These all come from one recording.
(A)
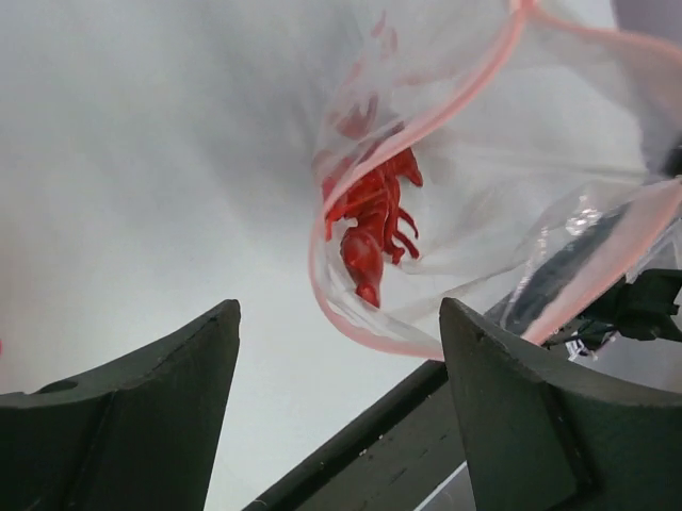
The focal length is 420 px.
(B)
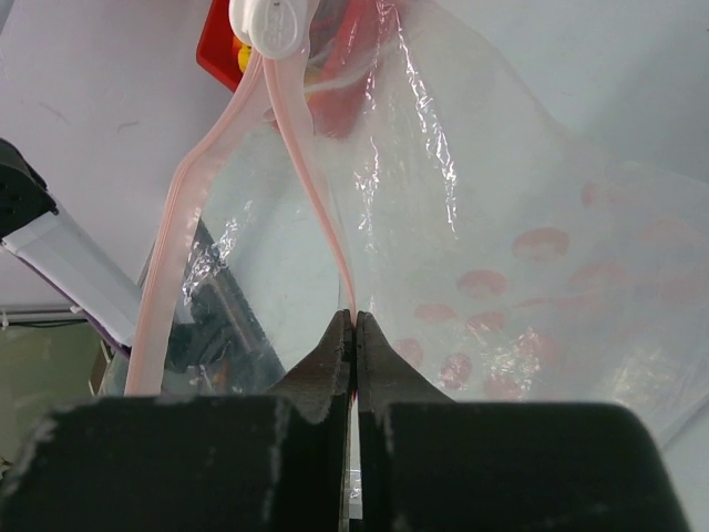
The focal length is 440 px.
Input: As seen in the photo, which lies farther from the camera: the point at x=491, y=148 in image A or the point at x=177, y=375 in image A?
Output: the point at x=491, y=148 in image A
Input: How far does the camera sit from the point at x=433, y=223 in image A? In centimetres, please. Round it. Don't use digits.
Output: forty-nine centimetres
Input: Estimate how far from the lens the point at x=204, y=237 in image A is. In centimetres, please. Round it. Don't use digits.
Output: thirty-seven centimetres
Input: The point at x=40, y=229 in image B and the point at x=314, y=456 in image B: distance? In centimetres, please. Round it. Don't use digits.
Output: forty-six centimetres
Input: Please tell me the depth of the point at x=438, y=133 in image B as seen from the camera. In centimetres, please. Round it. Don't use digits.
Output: forty-six centimetres
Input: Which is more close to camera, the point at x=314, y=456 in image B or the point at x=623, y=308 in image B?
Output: the point at x=314, y=456 in image B
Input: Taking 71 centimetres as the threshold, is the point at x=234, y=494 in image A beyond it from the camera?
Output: no
